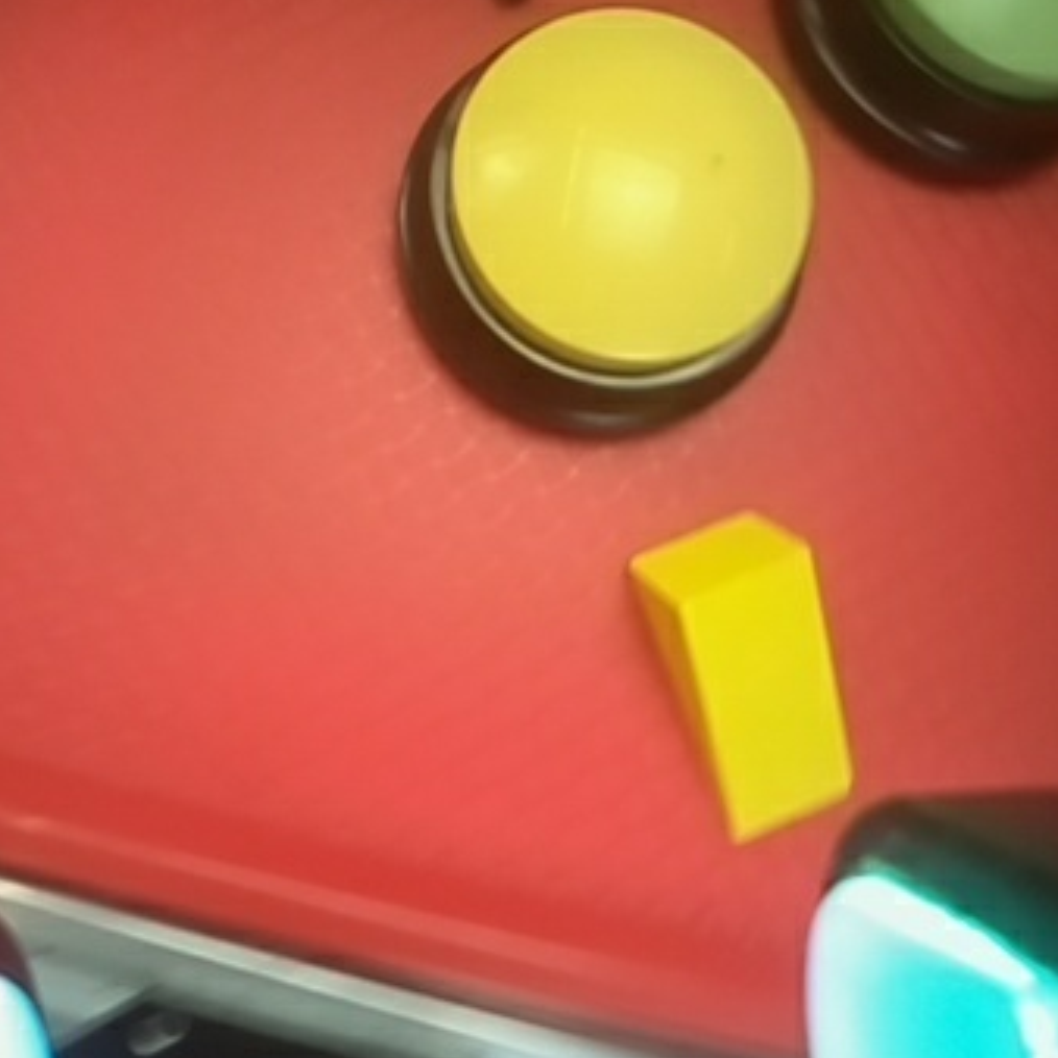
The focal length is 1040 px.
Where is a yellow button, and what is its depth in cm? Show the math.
Location: (630, 179)
Endpoints: (630, 10), (630, 370)
Size in the image = 370 - 10 = 360 px
Actual size ≈ 7.1 cm
Depth = focal length * actual size / size in the image = 1040 * 7.1 / 360 = 20.5 cm
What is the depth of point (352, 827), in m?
0.217
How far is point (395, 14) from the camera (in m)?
0.227
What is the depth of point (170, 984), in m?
0.208
